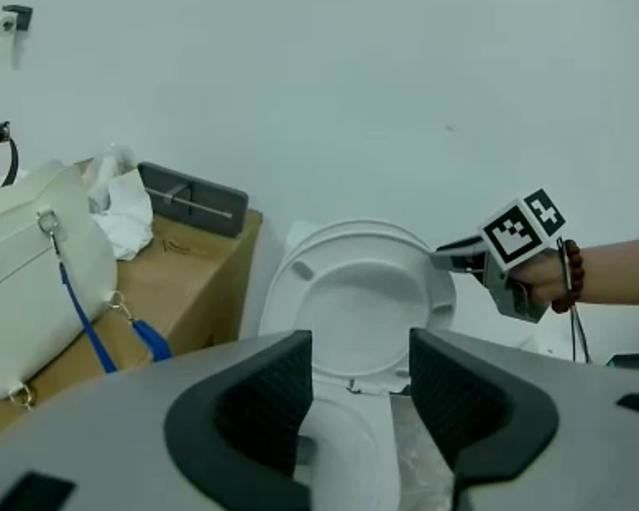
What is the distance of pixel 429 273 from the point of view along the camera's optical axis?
47.4 centimetres

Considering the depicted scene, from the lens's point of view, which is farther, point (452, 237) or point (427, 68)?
point (452, 237)

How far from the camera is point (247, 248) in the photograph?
66.3 cm

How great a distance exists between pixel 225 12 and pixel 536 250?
0.824 m

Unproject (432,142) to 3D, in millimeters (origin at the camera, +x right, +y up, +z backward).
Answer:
(286, 287, -545)

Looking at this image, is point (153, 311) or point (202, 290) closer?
point (153, 311)

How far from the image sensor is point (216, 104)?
571 millimetres

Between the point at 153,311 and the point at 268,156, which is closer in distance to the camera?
the point at 153,311

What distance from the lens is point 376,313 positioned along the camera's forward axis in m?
0.526

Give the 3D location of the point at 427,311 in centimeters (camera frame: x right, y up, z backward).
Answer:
(23.1, -12.8, -51.0)

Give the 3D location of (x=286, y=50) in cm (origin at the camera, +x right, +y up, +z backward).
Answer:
(-10.0, 49.3, -48.6)

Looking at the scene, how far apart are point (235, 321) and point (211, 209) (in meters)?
0.388

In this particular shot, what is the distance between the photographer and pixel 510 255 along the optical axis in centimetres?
23.8

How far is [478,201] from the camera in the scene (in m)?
0.599

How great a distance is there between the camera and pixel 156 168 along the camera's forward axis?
542 mm

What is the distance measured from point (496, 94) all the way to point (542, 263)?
52.6cm

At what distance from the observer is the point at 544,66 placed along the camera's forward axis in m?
0.385

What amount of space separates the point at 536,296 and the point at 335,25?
0.686 m

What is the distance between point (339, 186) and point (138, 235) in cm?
47.4

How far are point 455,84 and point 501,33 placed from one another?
0.210 metres

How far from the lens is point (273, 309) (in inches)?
21.41
